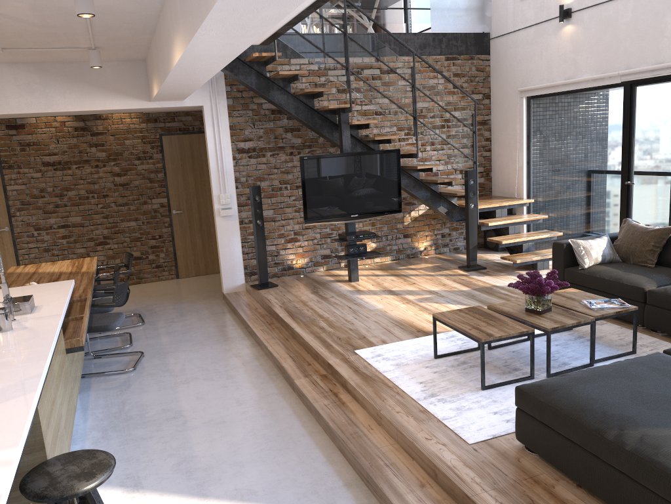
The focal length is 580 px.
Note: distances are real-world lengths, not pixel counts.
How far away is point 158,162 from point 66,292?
4466mm

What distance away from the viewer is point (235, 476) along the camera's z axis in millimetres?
3349

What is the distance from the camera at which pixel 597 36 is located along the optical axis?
6203 millimetres

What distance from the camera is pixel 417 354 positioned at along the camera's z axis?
445cm

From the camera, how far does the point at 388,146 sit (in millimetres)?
7645

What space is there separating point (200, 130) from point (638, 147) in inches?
225

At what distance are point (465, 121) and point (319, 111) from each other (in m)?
1.74

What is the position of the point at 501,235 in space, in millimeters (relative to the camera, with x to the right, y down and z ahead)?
(2144, -323, 7498)

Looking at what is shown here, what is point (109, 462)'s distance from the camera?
2368 mm

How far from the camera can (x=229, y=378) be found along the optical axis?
477cm

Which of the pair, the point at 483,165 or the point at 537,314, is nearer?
the point at 537,314

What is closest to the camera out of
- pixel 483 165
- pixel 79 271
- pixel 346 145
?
pixel 79 271

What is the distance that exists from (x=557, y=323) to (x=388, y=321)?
1.76m

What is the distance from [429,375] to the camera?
4.05 meters

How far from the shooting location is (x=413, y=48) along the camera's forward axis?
7543 mm

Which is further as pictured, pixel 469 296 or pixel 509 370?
pixel 469 296

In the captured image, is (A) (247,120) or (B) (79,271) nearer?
(B) (79,271)

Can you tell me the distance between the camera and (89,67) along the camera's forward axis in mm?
6271

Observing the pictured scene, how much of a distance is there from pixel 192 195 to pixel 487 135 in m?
4.33

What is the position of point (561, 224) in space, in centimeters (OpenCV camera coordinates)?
(279, -46, 719)

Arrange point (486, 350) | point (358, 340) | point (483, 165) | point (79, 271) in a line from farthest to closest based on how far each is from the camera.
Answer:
point (483, 165) > point (79, 271) > point (358, 340) > point (486, 350)

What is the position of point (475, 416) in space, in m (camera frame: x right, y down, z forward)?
(0.82, 0.91, 3.42)

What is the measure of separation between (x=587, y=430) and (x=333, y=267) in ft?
17.3
